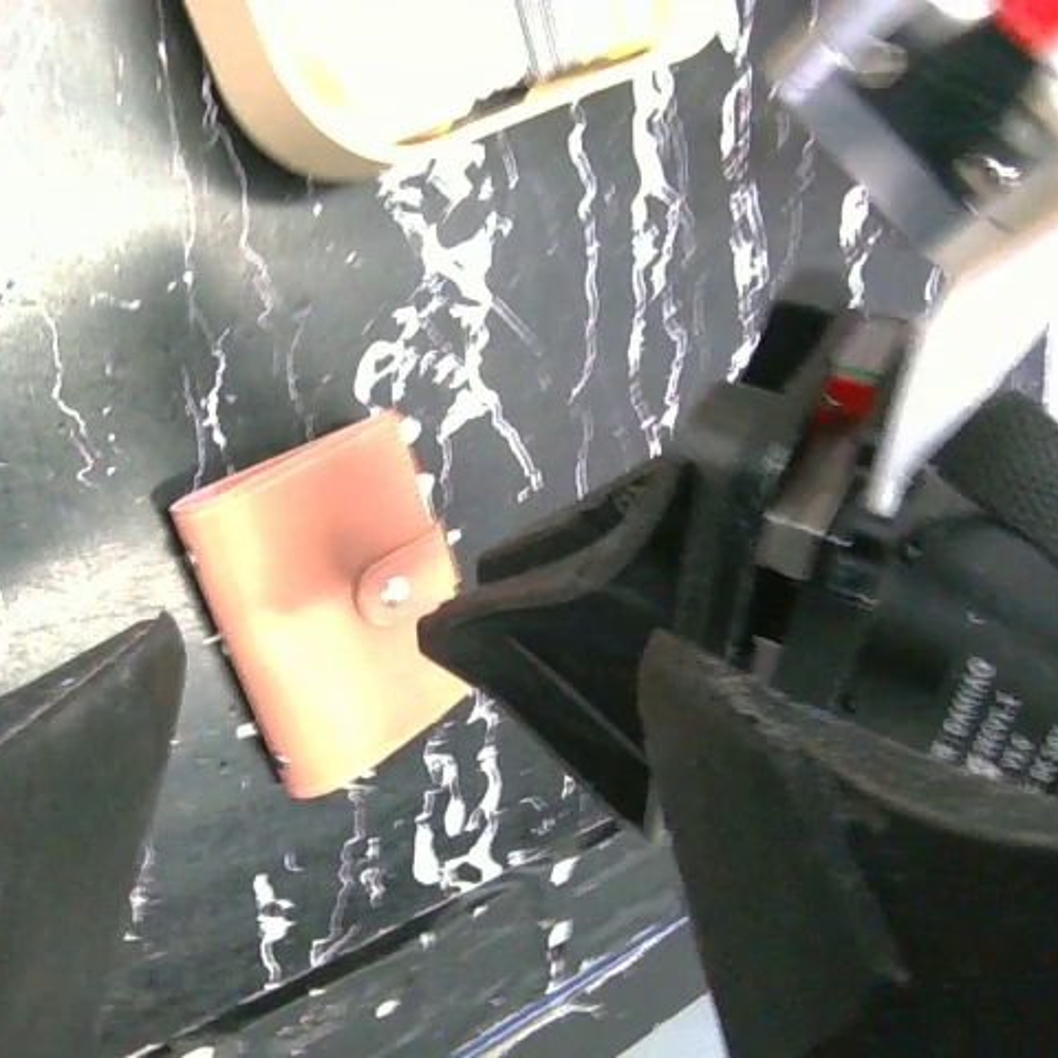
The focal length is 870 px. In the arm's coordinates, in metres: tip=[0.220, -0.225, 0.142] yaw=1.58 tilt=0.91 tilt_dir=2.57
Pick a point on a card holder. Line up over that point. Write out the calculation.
Card holder: at (316, 549)
Spot straight below the gripper: (158, 543)
Error right in the image ~ 0.041 m
Error up in the image ~ -0.003 m
Image right, in the arm's axes = (cos(yaw), sin(yaw)) = (cos(1.58), sin(1.58)) = (-0.009, 1.000)
Image up, in the arm's axes = (-sin(yaw), cos(yaw)) = (-1.000, -0.009)
Move = error right * image right + error up * image up = 0.041 * (-0.009, 1.000) + (-0.003) * (-1.000, -0.009) = (0.003, 0.041) m
Target = tip + move = (0.220, -0.225) + (0.003, 0.041) = (0.223, -0.184) m
Distance to move = sqrt(0.003**2 + 0.041**2) = 0.041 m
Already lined up (within 0.02 m)? 0.041 >= 0.02, so no
